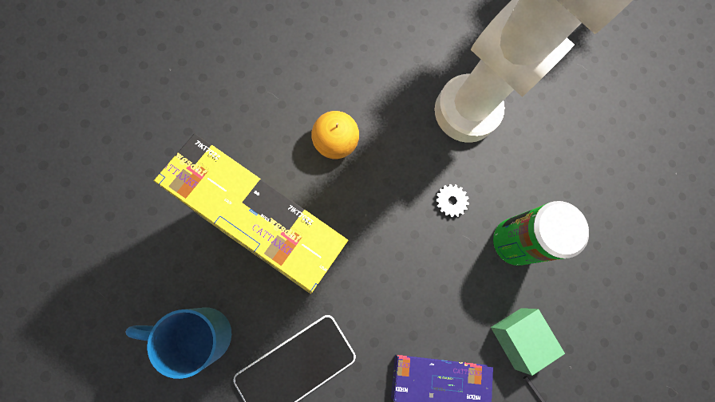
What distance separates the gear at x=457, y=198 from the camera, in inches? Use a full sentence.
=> The distance between the camera and the gear at x=457, y=198 comes out to 24.0 in.
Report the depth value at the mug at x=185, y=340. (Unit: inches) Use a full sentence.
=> The mug at x=185, y=340 appears at a camera distance of 21.1 in.
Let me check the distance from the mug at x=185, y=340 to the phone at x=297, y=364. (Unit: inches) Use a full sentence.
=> The distance of the mug at x=185, y=340 from the phone at x=297, y=364 is about 5.5 in.
